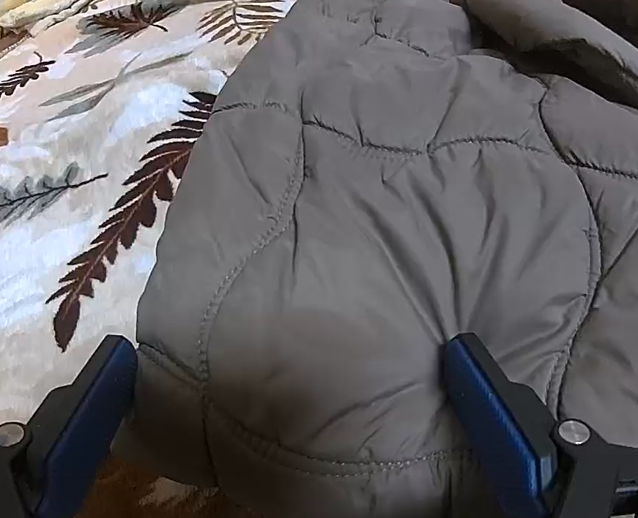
**how about the grey quilted puffer jacket near (442, 197), is it farther than 30 cm from the camera
Format: JSON**
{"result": false}

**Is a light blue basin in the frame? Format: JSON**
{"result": false}

**What depth would a depth sensor at the camera report for the leaf-patterned blanket near (2, 197) in cm? Format: JSON**
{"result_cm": 26.3}

**What depth would a depth sensor at the camera report for the surface at (510, 184) in cm? Format: JSON**
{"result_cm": 12.1}

